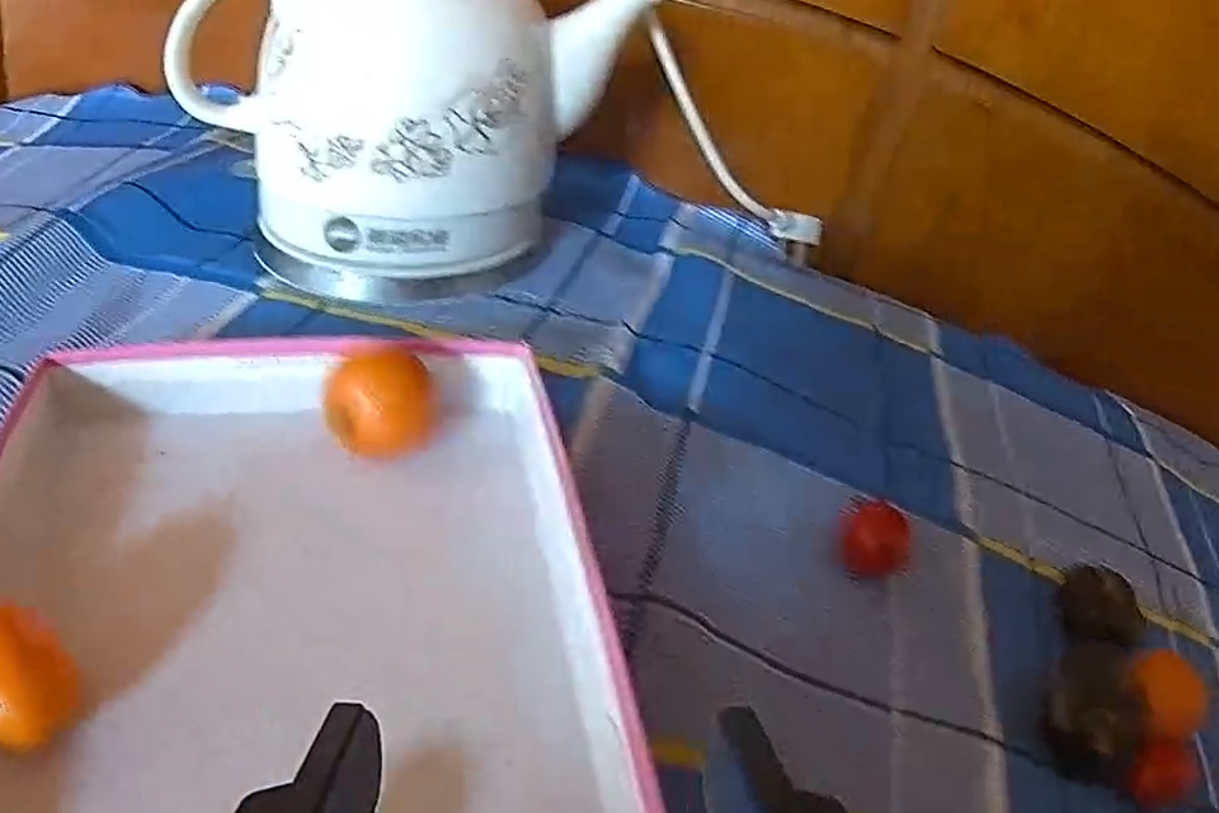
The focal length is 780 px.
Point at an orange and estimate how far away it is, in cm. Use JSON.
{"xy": [381, 402], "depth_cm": 25.2}
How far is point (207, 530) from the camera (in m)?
0.237
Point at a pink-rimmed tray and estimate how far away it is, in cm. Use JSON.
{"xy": [461, 606], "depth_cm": 23.2}
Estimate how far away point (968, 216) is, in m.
0.432
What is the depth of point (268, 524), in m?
0.242
